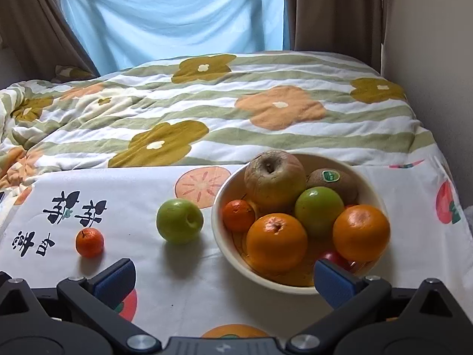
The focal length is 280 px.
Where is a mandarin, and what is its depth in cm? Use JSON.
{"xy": [362, 229], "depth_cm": 23.1}
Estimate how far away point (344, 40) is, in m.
1.208
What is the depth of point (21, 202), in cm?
42.1
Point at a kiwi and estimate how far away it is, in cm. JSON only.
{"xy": [331, 178], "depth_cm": 31.2}
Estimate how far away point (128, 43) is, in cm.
144.7
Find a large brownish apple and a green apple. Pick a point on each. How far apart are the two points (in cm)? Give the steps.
Large brownish apple: at (275, 175), depth ≈ 29.6 cm
Green apple: at (180, 220), depth ≈ 30.2 cm
Difference across the image ≈ 11.4 cm
Depth difference = 30.2 - 29.6 = 0.6 cm
Total distance = √(difference across the image² + depth difference²) = √(11.4² + 0.6²) = 11.4 cm
